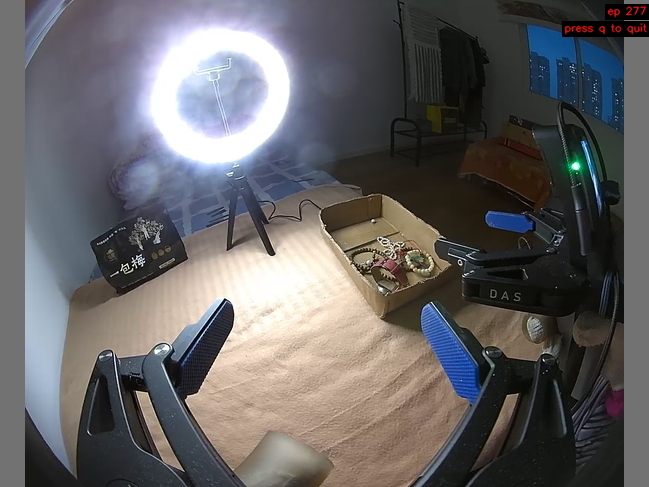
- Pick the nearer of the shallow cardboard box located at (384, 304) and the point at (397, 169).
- The shallow cardboard box located at (384, 304).
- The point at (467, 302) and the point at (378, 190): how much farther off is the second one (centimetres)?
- 110.4 cm.
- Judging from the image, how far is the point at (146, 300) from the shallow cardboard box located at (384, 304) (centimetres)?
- 49.4 cm.
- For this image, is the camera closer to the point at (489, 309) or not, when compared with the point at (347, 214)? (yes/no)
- Yes.
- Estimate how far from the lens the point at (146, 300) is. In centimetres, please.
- 39.0 cm.
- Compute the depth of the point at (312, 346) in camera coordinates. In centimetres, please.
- 30.8 cm.
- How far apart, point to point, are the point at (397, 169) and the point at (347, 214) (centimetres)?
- 138.8 cm.
